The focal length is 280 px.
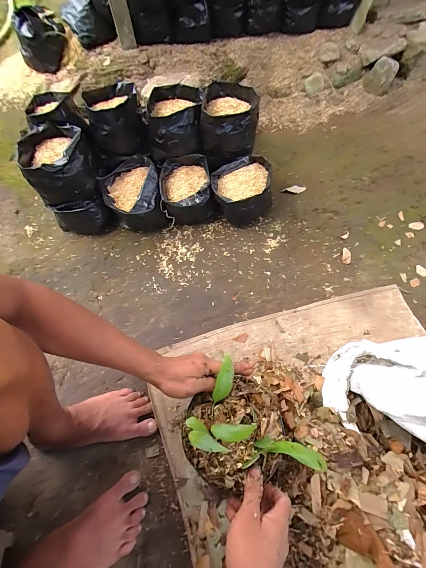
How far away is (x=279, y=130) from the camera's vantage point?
0.965 m

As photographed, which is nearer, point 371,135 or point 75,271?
point 75,271

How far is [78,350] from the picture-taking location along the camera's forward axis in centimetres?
39.8

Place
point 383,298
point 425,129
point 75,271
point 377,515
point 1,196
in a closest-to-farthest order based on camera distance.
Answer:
point 377,515, point 383,298, point 75,271, point 1,196, point 425,129

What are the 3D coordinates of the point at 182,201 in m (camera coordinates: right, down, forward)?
(-0.076, -0.206, 0.703)

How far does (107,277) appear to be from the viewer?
28.41 inches

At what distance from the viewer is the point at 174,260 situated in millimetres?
736

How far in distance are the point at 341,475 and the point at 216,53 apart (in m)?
1.205

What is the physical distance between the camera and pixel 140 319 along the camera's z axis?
66.2cm

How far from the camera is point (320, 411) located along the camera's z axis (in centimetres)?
47.3

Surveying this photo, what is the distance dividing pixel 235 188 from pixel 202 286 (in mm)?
275

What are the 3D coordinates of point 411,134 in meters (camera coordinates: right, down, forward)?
(0.645, -0.487, 0.906)

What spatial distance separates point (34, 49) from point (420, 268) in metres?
1.482

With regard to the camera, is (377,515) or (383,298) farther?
(383,298)

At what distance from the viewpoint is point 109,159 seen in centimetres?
75.0

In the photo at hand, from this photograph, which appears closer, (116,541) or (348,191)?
(116,541)

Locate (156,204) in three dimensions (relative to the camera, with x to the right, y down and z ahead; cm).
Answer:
(-14.4, -20.1, 71.2)

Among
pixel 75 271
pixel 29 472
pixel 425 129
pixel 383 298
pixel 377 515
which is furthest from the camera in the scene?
pixel 425 129

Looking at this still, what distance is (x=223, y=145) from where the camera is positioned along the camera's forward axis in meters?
0.728

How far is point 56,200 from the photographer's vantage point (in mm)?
673

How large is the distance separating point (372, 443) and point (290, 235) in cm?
52.7

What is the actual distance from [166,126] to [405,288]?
2.304 ft

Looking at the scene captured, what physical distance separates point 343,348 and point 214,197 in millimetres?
465
